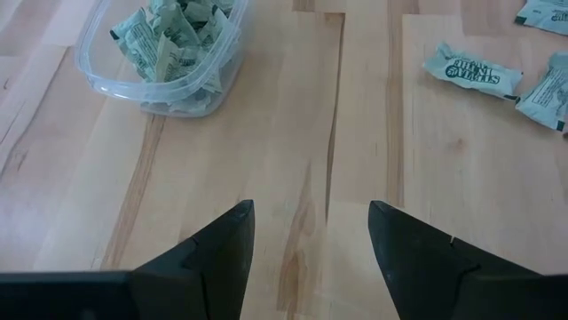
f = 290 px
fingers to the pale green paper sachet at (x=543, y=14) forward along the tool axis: 13.2 centimeters
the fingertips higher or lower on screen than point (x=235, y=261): higher
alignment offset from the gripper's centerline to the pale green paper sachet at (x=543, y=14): 17.4 centimeters to the right; 8.5 centimeters up
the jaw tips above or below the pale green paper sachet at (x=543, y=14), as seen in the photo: below
